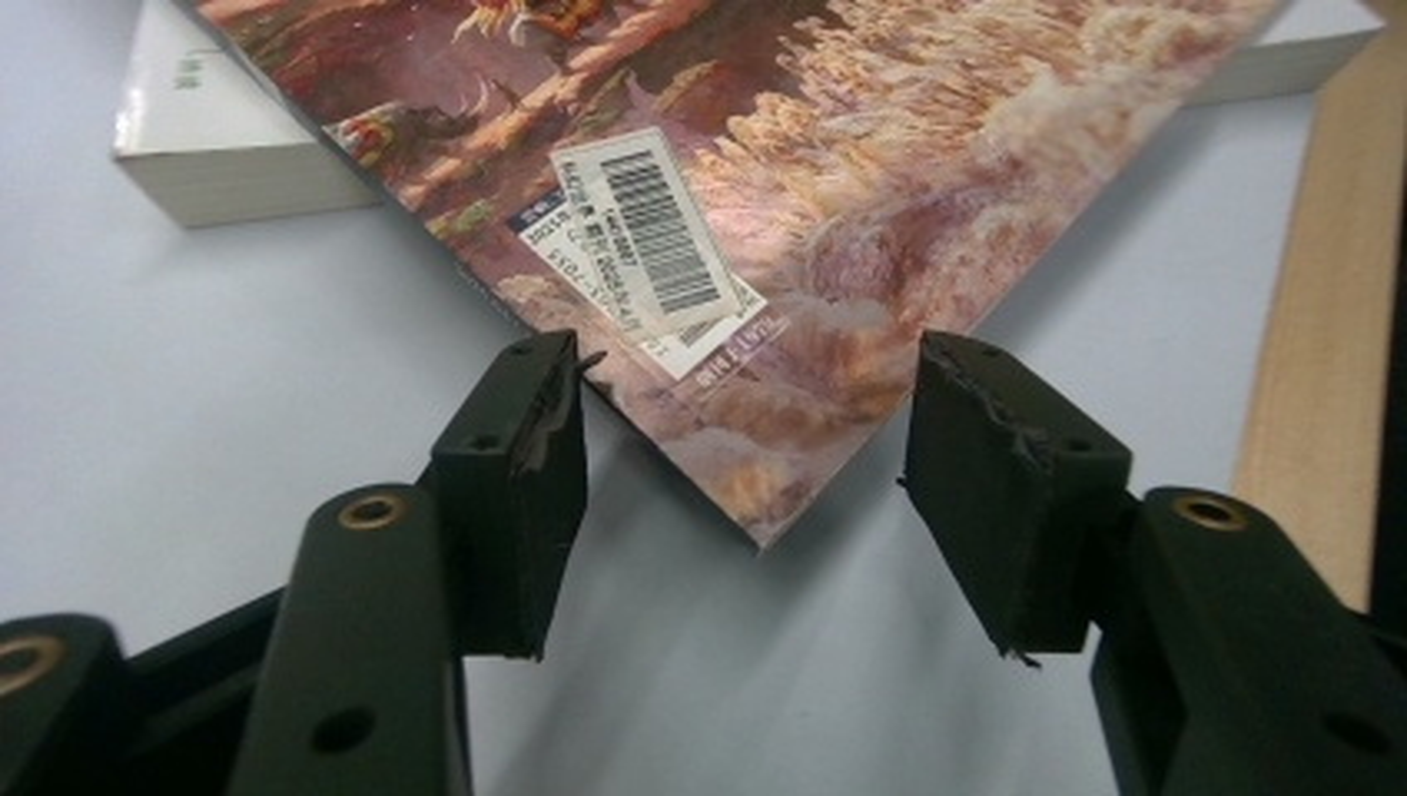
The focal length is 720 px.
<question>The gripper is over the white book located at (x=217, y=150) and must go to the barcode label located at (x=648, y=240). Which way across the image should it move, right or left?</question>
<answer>right</answer>
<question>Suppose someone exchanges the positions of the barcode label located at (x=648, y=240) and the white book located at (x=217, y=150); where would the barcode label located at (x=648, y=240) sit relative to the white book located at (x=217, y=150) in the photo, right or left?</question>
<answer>left</answer>
